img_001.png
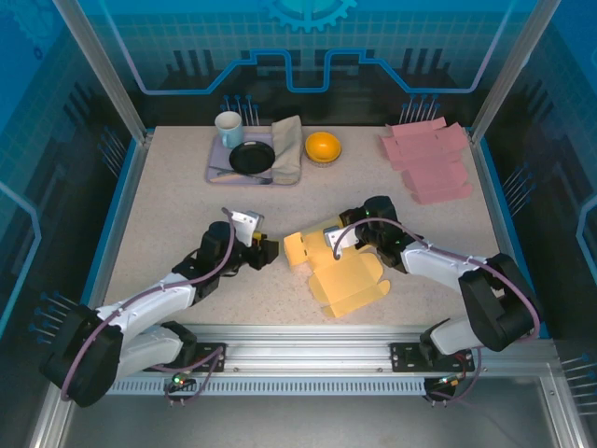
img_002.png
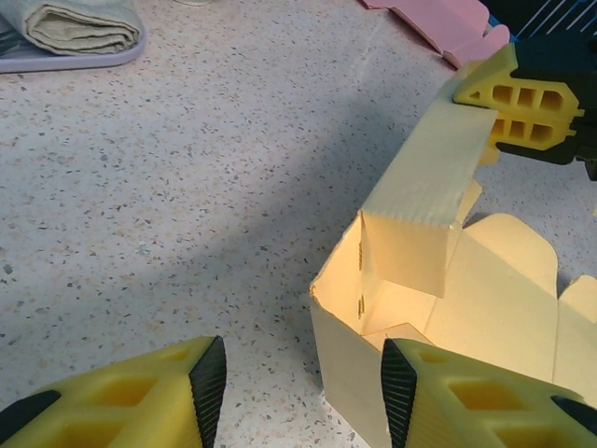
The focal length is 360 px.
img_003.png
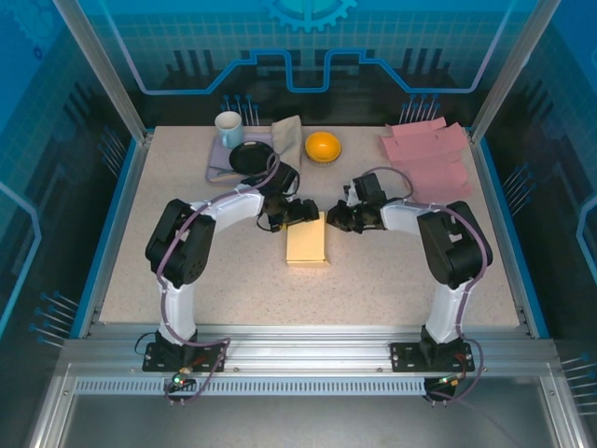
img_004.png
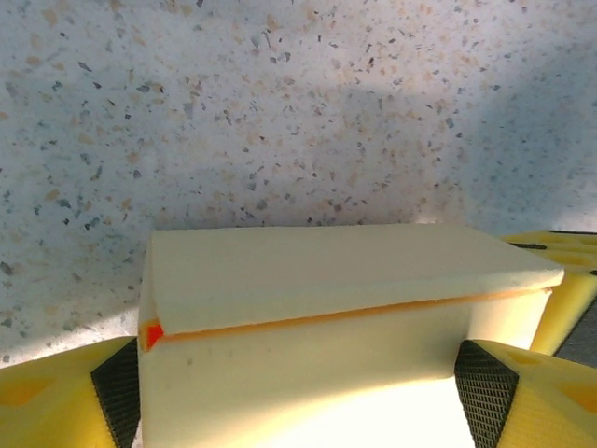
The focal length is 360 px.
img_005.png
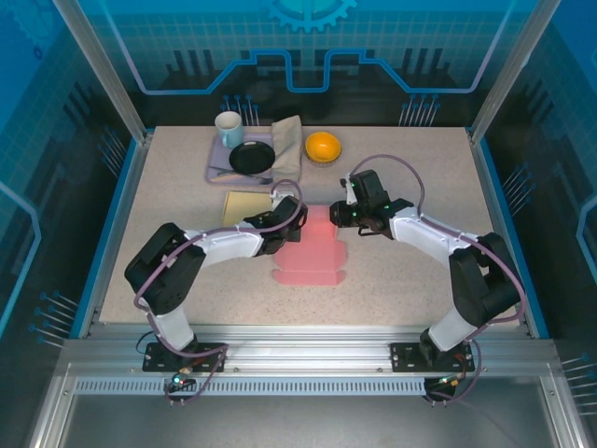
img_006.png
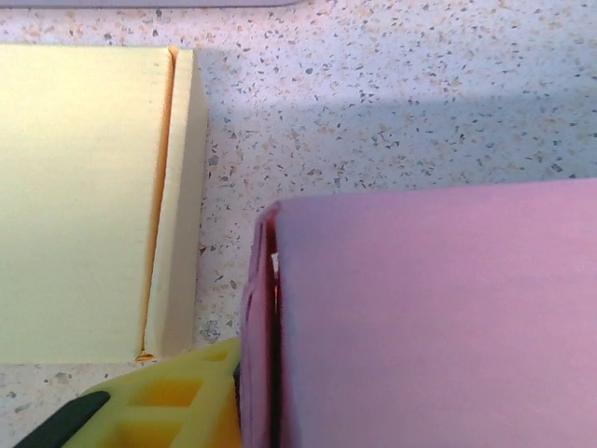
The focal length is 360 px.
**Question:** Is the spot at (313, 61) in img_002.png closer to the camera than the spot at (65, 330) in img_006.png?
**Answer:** no

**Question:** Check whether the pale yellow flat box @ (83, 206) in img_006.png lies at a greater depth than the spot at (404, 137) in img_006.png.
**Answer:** no

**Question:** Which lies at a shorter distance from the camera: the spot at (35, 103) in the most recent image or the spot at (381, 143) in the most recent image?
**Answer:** the spot at (35, 103) in the most recent image

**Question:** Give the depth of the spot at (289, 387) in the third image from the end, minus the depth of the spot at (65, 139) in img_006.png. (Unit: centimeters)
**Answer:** -3.7cm

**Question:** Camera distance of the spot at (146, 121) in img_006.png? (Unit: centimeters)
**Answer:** 11.5cm

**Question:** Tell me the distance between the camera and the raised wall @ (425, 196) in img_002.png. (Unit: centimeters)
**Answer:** 15.6cm

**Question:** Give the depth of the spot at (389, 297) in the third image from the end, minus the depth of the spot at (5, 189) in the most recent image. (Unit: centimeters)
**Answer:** -3.2cm

